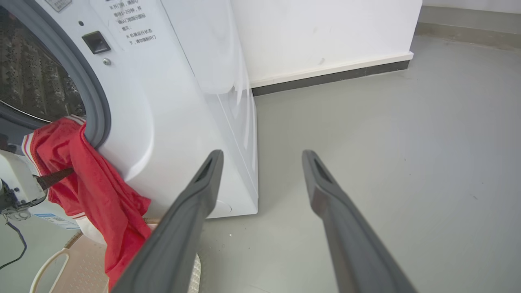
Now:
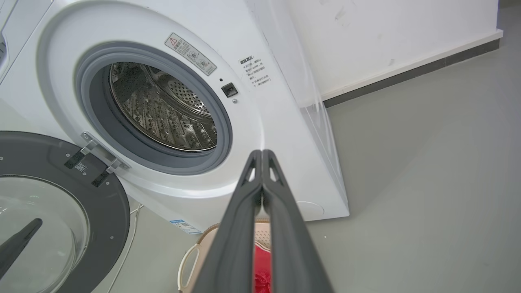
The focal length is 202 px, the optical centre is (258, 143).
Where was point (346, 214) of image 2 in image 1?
[254, 211]
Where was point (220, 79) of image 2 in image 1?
[80, 23]
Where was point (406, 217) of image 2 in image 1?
[310, 216]
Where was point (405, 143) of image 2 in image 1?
[320, 142]
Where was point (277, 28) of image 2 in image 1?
out of view
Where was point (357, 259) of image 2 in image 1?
[260, 260]
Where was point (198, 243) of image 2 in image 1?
[66, 247]
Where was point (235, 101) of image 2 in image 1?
[107, 61]
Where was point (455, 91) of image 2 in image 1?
[368, 100]
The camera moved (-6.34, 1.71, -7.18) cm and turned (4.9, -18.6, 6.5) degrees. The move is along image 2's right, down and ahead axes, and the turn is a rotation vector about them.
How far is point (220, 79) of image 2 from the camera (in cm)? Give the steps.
In image 1: (80, 23)
Lens distortion: too large to triangulate
Depth by eye ≈ 34.5 cm
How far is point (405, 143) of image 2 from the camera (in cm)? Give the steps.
In image 1: (320, 142)
Lens distortion: small
With the camera's turn undone = (320, 142) rotated by (-4.9, 18.6, -6.5) degrees = (403, 148)
Disparity in y = 148 - 143 = 5 px, too small to triangulate
Depth by eye ≈ 65.6 cm
